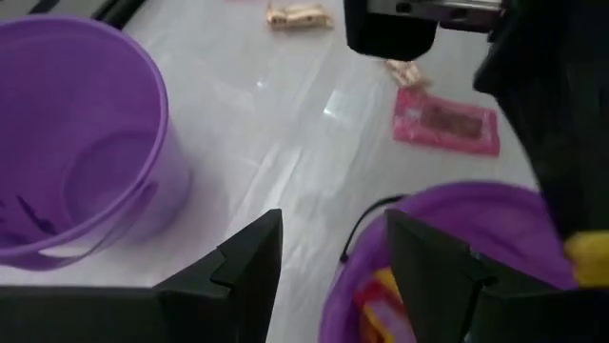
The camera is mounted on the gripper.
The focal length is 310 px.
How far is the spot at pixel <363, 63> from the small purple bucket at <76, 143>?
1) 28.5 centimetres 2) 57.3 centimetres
1
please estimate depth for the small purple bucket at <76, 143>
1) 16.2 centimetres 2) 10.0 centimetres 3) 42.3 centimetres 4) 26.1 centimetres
4
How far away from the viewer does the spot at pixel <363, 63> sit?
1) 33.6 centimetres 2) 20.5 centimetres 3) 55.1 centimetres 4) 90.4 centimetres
1
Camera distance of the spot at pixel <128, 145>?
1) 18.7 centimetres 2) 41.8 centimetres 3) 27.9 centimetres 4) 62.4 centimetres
3
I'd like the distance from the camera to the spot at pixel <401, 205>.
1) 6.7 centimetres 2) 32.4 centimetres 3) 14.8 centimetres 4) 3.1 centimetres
3
